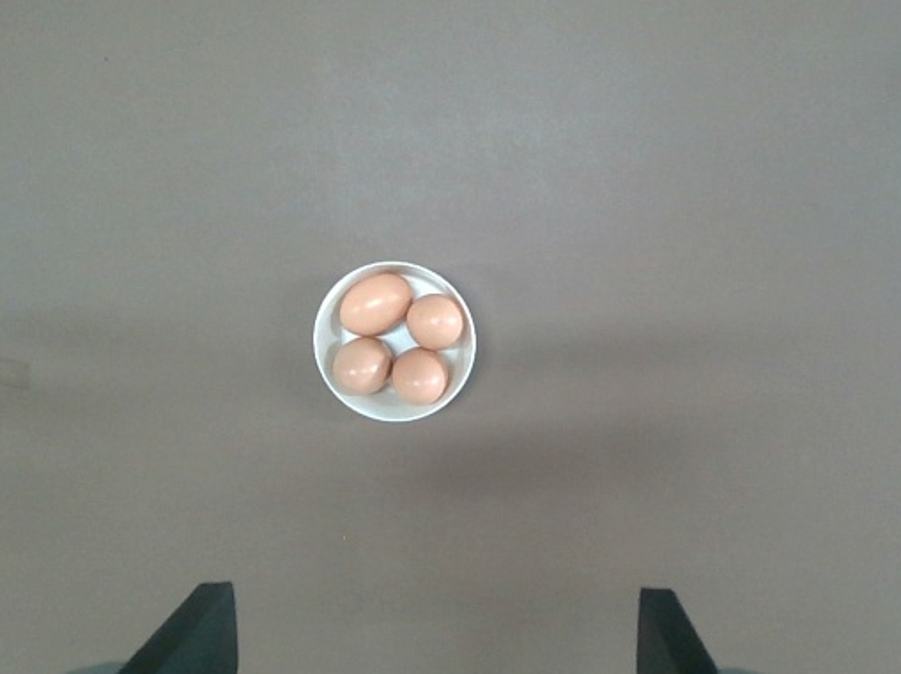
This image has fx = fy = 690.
jaw alignment to the brown egg at (372, 306) (inches):
left by 2.8; up by 2.1
side shift to align with the egg bowl at (385, 404) (inches):
left by 2.6
the brown egg at (372, 306) along-axis offset from the gripper tips (inches):
13.9
